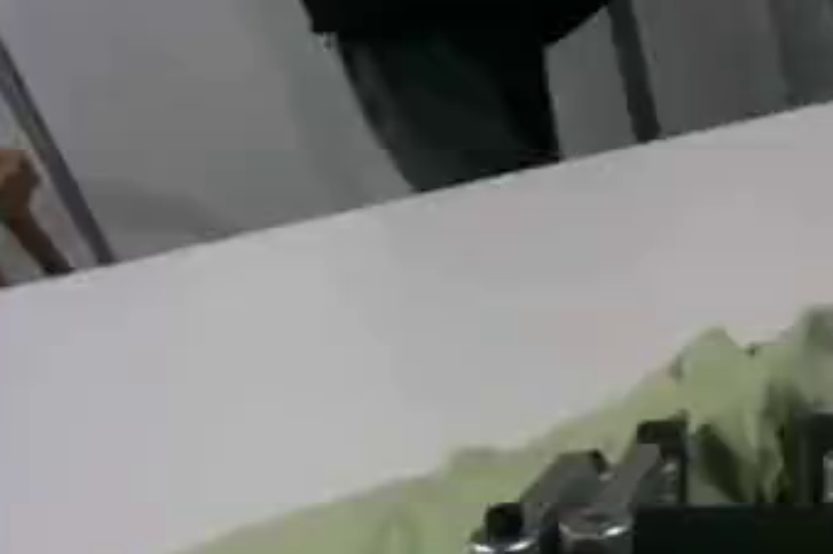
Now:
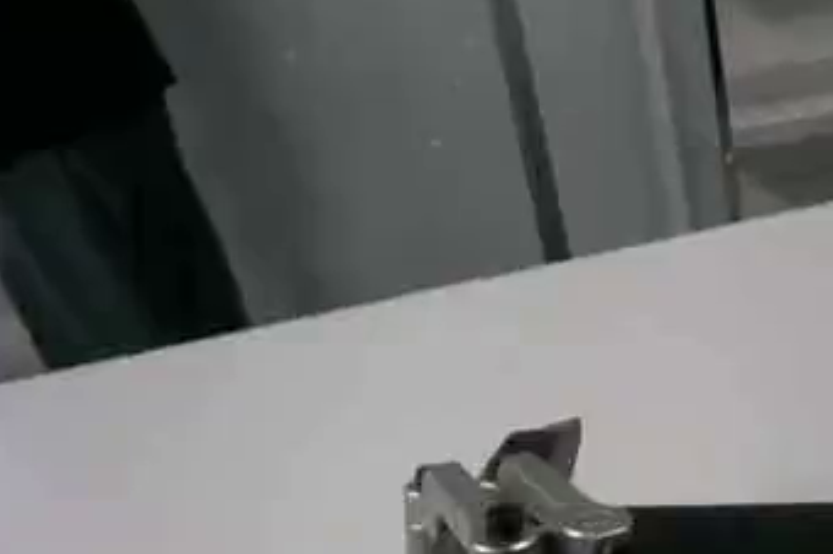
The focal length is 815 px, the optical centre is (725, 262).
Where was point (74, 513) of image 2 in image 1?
[261, 362]
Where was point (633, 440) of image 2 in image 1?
[821, 284]
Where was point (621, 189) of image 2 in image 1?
[718, 103]
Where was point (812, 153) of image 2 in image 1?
out of view
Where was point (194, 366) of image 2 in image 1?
[348, 239]
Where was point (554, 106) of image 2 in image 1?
[651, 18]
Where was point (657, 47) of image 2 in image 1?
out of view
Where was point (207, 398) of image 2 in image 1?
[366, 265]
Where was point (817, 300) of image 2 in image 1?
out of view
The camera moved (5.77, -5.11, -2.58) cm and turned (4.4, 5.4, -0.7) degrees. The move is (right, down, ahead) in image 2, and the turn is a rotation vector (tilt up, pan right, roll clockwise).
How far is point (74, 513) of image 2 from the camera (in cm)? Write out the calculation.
Same point in image 1: (261, 362)
Lens distortion: too large to triangulate
Estimated depth ~ 42.9 cm
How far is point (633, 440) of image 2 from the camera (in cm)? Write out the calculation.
Same point in image 1: (821, 284)
Lens distortion: small
Corrected for the turn = (821, 284) rotated by (-4.4, -5.4, 0.7) degrees = (743, 347)
Shift in x = 743 - 633 = 110 px
Pixels from centre = 743 - 725 = 18 px
Depth = (focal length * move right - pixels from centre * move ahead) / shift = (815 * 5.77 - 18 * (-2.58)) / 110 = (4702.55 - (-46.44)) / 110 = 4748.99 / 110 = 43.2 cm
